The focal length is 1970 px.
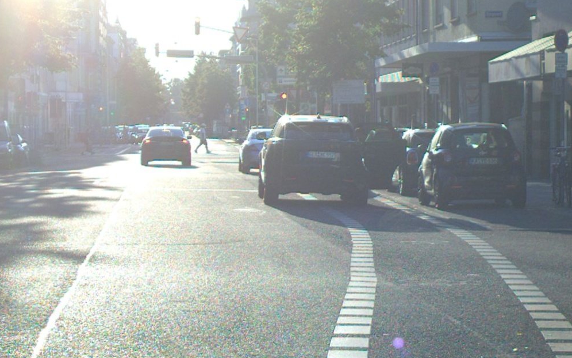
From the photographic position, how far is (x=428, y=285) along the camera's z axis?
18618 mm

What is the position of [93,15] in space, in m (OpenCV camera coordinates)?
(-6.28, -5.28, 64.15)

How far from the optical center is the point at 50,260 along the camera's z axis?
20.9m

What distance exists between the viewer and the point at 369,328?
46.8 feet

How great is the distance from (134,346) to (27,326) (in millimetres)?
1307

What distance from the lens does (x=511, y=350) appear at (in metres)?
13.1

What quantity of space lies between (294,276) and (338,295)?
8.30 ft

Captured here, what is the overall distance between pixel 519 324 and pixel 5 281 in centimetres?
575

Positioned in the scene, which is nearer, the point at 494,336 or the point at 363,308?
the point at 494,336

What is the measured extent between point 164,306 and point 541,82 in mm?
40336

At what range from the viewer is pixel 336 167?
35.9 metres

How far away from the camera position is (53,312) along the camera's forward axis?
15.0 metres

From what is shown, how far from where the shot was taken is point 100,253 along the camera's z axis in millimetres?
21955

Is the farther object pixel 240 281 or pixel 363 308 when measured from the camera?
pixel 240 281

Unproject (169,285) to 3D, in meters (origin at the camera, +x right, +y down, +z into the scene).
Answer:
(-1.05, 0.95, 17.73)

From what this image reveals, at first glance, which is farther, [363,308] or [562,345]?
[363,308]

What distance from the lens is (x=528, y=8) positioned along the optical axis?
6143 centimetres

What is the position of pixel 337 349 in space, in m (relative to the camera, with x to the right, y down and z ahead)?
(0.34, 1.11, 12.93)

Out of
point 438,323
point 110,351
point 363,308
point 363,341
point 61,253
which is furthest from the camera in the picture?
point 61,253

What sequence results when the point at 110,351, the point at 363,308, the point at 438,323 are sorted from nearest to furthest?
the point at 110,351, the point at 438,323, the point at 363,308

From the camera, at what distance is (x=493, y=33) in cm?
6237

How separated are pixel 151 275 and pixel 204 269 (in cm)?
99

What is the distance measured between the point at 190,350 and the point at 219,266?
7.77 metres
